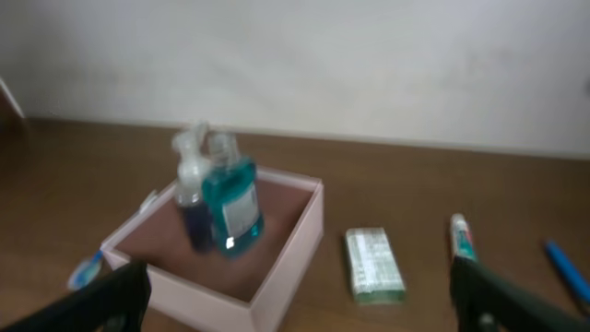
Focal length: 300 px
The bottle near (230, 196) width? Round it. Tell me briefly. The bottle near (230, 196) is roughly 7 centimeters across.
